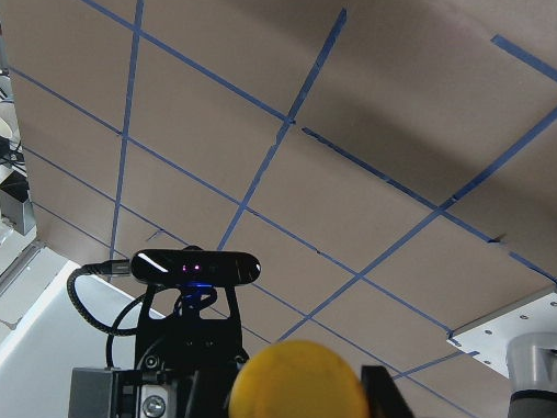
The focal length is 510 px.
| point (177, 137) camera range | 826 mm. |
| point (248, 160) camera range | 795 mm. |
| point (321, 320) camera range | 1089 mm. |
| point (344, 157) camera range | 707 mm. |
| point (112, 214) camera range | 1131 mm. |
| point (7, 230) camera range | 1489 mm. |
